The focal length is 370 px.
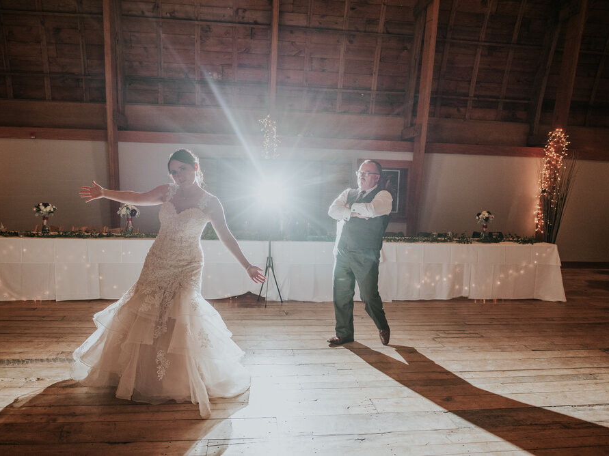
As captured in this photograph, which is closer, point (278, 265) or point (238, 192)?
point (278, 265)

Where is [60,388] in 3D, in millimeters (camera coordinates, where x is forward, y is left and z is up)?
(2489, 1690, -1114)

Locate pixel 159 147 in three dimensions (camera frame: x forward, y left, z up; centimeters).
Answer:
(678, 272, 150)

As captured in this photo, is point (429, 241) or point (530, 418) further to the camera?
point (429, 241)

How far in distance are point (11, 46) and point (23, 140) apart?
165cm

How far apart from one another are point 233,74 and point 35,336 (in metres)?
5.47

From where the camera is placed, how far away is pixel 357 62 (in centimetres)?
712

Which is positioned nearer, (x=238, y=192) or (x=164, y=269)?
(x=164, y=269)

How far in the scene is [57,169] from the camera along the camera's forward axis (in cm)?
655

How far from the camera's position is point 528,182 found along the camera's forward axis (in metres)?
7.68

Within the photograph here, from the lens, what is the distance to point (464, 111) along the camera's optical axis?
777 centimetres

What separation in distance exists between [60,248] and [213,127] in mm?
3697

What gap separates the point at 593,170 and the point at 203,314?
345 inches

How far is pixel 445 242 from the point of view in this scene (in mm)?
5139

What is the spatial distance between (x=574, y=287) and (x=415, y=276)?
126 inches

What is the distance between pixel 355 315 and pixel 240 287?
4.99ft

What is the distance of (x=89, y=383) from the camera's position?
2531 millimetres

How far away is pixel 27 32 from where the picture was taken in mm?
6265

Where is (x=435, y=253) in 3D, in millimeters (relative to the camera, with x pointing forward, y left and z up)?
(4981, -1760, -347)

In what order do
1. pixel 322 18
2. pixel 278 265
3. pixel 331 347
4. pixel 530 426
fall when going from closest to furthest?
pixel 530 426
pixel 331 347
pixel 278 265
pixel 322 18

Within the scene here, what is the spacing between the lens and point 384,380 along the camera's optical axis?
281 cm

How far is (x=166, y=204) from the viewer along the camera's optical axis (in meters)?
2.50

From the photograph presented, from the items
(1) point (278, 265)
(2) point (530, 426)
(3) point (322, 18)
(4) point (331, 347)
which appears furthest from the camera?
(3) point (322, 18)
